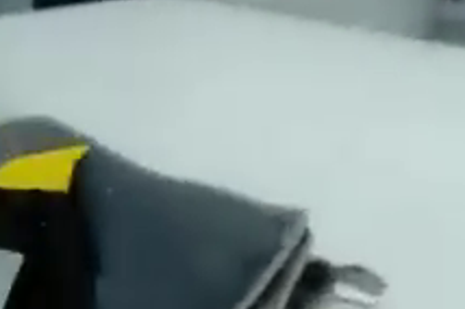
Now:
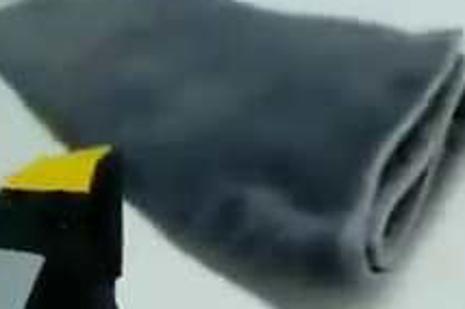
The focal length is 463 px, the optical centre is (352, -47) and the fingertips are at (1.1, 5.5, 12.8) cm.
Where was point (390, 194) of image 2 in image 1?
out of view
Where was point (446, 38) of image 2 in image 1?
[293, 216]
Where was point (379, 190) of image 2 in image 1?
out of view
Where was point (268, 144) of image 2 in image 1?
[124, 307]
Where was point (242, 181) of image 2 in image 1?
out of view
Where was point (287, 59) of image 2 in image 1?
[151, 226]
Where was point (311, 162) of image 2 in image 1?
out of view
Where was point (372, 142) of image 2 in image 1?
out of view
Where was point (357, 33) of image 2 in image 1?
[214, 203]
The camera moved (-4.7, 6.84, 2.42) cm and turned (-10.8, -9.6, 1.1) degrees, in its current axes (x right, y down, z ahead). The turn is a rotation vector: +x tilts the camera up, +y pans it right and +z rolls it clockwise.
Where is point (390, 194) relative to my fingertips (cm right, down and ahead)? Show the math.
In image 1: out of view, so can't triangulate
Depth by eye ≈ 17.1 cm
Right of the camera ≈ 1.5 cm
Down from the camera ≈ 9.9 cm
From the fingertips = (right, down, depth) − fingertips = (1.5, 9.9, 17.1) − (1.1, 5.5, 12.8) = (0.4, 4.4, 4.3) cm
Between the fingers? no
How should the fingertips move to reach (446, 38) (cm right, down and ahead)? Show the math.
In image 1: (293, 216)
Lens distortion: too large to triangulate
Depth by eye ≈ 29.8 cm
Right of the camera ≈ 6.2 cm
Down from the camera ≈ 5.6 cm
From the fingertips = (right, down, depth) − fingertips = (6.2, 5.6, 29.8) − (1.1, 5.5, 12.8) = (5.1, 0.1, 17.0) cm
Between the fingers? no
